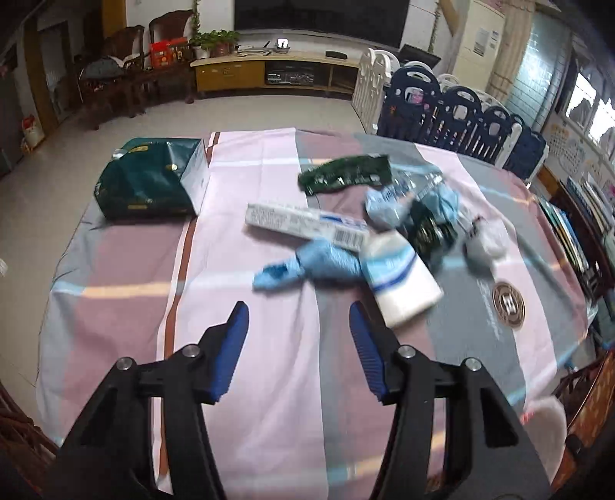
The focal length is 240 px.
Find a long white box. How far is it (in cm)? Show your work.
Position in the image: (304, 224)
Endpoints: (246, 208), (367, 237)
Apparent size = sqrt((367 - 246)^2 + (237 - 208)^2) = 124 px
Physical size: about 13.3 cm
Distance = focal length * physical size / apparent size = 240 * 13.3 / 124 = 25.7 cm
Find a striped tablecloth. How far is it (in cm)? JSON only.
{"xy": [261, 173], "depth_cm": 34.0}
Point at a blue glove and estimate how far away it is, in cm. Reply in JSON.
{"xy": [307, 265], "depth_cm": 22.2}
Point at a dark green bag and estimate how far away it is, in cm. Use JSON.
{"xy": [146, 180], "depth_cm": 23.7}
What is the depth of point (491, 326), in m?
0.21
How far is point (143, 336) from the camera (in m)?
0.19
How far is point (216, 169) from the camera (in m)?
0.34
